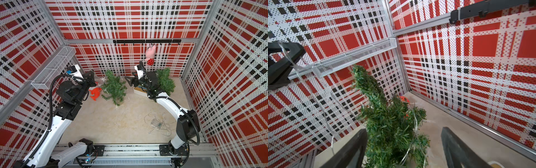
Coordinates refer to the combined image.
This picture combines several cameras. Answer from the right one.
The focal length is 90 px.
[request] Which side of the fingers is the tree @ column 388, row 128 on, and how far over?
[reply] Left by 3.3cm.
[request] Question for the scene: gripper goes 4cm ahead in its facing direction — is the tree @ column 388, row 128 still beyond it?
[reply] Yes.
